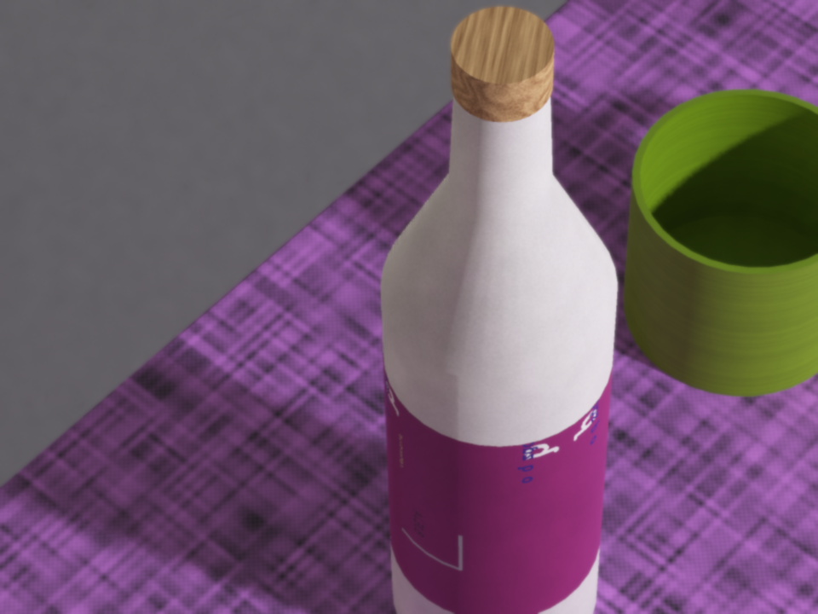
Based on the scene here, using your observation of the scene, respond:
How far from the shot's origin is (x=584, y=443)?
3.152 ft

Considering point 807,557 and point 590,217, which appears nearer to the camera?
point 807,557

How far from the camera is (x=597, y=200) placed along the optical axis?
3.911ft

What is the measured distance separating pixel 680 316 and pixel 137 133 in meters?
1.286

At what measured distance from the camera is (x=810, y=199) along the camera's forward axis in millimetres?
1154

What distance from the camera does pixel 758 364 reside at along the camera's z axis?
1.116 meters

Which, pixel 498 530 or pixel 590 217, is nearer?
pixel 498 530

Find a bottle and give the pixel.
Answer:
(498,353)

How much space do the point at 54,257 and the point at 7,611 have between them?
120.5 cm

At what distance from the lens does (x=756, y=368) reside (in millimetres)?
1118

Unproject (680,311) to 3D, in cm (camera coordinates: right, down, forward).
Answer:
(10.3, 0.2, 110.3)

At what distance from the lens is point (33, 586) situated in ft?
3.564

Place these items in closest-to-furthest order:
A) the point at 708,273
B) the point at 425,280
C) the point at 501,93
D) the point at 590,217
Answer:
1. the point at 501,93
2. the point at 425,280
3. the point at 708,273
4. the point at 590,217

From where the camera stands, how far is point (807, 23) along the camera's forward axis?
1.249 m

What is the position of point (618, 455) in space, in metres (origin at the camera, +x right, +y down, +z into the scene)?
(0.080, 0.057, 1.117)

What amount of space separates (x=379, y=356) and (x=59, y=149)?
4.020ft

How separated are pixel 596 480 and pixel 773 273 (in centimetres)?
12.7

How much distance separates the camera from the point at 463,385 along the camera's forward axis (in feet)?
3.006
